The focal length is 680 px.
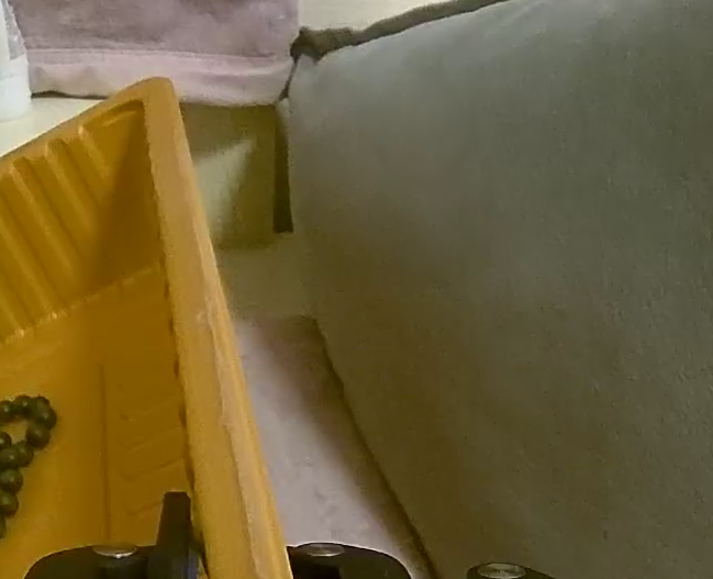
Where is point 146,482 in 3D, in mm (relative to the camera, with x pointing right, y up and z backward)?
(-53, -50, -178)

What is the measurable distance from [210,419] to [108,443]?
0.097 m

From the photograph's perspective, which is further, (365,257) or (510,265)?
(365,257)

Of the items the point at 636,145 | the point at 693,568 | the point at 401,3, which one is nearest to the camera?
the point at 693,568

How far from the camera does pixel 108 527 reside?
171 millimetres

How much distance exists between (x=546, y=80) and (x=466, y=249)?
5.6cm

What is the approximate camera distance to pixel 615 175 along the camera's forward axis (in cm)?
18.0

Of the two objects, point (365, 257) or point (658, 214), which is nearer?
point (658, 214)

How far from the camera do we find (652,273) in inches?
6.68

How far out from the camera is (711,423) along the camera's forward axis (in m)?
0.154

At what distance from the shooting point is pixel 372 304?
0.258 m

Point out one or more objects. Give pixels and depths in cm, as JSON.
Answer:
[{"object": "grey cushion", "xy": [710, 237], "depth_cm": 15.8}]

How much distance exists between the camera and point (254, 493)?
0.103 meters

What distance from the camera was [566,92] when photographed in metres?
0.196

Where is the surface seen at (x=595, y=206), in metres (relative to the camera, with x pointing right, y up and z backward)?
(0.063, 0.021, -0.184)

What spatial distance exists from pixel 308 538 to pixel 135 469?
82 mm

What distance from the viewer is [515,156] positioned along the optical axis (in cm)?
20.7

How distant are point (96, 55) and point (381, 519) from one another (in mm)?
231
